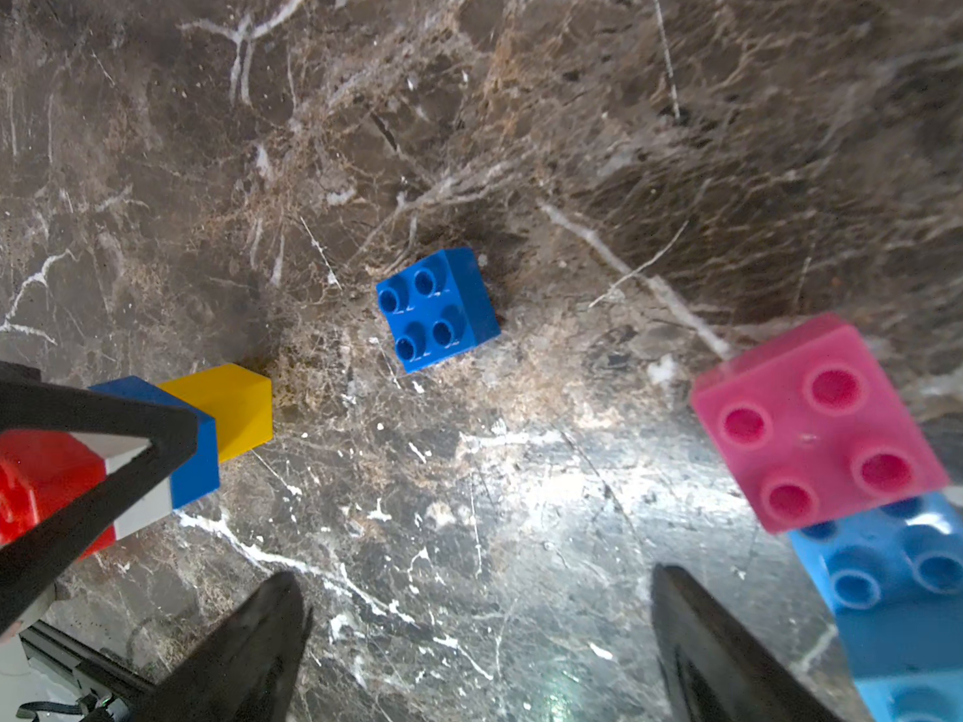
Q: Of the two ends of the x-interval covering the studded blue brick at (434, 300) and the red lego block at (816, 436), which, left or right, is set by the red lego block at (816, 436)?
(a) left (b) right
A: b
Q: To push the studded blue brick at (434, 300) away from the red lego block at (816, 436), which side of the studded blue brick at (434, 300) does my hand go on, left or right, from the camera's view?
(a) right (b) left
A: a
